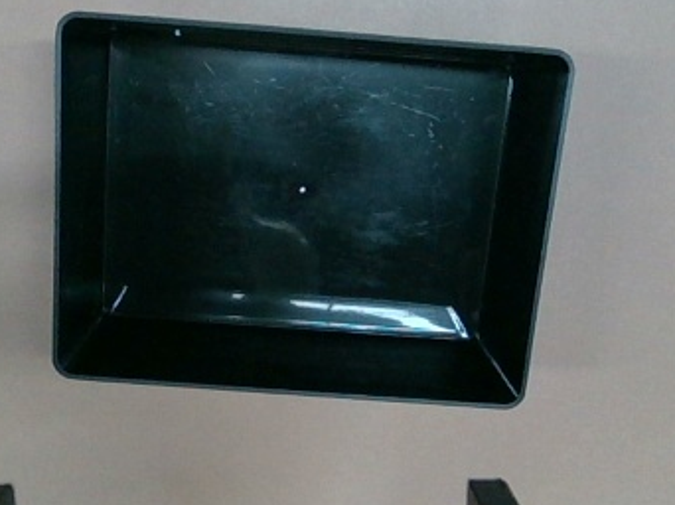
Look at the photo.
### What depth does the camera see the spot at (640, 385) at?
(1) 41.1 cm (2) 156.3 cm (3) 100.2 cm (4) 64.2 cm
(4)

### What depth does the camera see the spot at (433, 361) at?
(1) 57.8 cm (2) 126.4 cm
(1)

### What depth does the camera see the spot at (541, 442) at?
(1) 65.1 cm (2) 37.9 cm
(1)

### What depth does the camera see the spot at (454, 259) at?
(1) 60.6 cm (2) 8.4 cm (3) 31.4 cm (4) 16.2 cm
(1)

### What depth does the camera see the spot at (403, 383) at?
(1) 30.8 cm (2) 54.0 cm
(2)

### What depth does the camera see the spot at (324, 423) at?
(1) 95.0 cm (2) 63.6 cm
(2)

